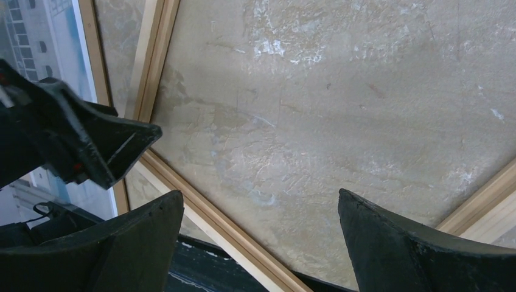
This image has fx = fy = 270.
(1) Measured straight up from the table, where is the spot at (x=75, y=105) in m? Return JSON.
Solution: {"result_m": 0.109}
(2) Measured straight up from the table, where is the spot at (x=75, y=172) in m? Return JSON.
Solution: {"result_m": 0.109}
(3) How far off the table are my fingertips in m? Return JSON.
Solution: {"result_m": 0.100}
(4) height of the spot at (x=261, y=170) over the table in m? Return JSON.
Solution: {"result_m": 0.000}
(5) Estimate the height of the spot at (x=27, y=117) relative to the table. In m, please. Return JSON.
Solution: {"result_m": 0.133}
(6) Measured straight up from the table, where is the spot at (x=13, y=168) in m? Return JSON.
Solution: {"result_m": 0.145}
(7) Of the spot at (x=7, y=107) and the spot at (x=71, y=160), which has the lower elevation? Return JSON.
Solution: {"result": "spot at (x=71, y=160)"}
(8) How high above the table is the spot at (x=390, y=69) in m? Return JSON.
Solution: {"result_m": 0.000}
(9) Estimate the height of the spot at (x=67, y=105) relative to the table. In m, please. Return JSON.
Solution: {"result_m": 0.117}
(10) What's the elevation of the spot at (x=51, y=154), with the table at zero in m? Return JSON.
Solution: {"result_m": 0.123}
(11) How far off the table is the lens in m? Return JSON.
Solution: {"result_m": 0.214}
